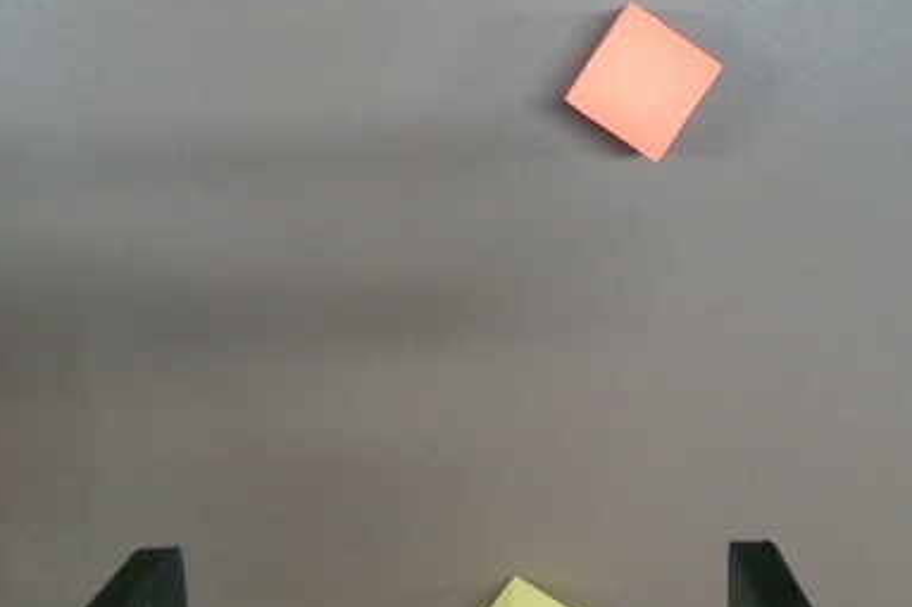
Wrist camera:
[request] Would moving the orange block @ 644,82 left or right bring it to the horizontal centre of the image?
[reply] left
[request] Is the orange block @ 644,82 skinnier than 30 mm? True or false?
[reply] False
